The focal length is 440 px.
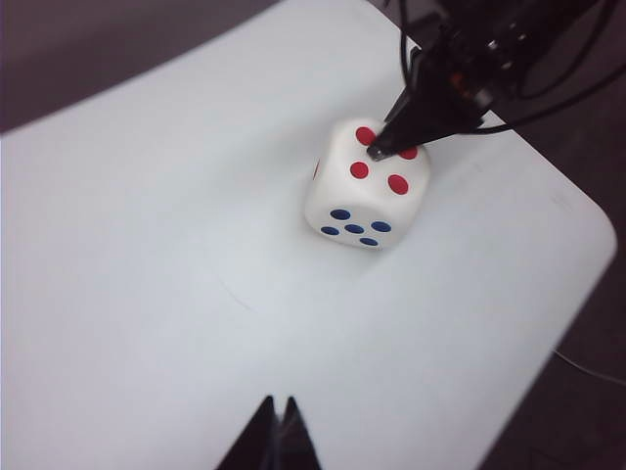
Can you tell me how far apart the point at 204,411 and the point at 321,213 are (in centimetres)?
16.2

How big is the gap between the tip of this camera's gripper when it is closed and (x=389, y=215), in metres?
0.232

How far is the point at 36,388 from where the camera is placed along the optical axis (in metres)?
0.289

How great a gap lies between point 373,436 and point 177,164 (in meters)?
0.273

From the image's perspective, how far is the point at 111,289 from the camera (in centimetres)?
32.8

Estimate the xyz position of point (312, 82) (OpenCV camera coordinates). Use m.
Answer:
(-0.009, -0.164, 0.477)

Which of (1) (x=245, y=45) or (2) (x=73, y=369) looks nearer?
(2) (x=73, y=369)

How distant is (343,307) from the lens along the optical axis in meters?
0.364

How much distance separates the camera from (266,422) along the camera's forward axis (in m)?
0.088

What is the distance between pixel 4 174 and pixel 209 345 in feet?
0.692

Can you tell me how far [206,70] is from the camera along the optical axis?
446 mm

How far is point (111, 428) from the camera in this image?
0.287m

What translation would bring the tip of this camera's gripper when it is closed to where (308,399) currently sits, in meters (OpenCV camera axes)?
(0.000, 0.081, 0.228)

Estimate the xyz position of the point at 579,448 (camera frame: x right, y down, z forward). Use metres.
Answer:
(0.584, 0.481, 1.005)

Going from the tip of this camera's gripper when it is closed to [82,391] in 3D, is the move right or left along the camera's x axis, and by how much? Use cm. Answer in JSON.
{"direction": "left", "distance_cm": 14.8}

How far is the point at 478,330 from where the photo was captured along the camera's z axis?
0.384 m

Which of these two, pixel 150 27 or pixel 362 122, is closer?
pixel 362 122

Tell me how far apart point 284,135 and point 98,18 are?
1.015ft

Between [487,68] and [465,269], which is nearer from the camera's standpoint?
[487,68]

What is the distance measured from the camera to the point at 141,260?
0.343m

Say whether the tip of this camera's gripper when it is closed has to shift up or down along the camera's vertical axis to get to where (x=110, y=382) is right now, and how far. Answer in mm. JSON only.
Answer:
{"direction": "down", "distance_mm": 60}

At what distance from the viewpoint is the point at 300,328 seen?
0.347 meters

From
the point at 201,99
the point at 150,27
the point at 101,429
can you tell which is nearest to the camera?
the point at 101,429

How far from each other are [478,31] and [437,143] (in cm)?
23.3

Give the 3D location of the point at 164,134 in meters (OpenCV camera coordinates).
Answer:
(-0.141, -0.091, 0.401)

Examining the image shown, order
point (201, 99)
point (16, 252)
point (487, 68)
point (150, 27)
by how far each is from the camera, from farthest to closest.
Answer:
1. point (150, 27)
2. point (201, 99)
3. point (16, 252)
4. point (487, 68)

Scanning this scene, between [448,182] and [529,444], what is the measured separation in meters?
0.792
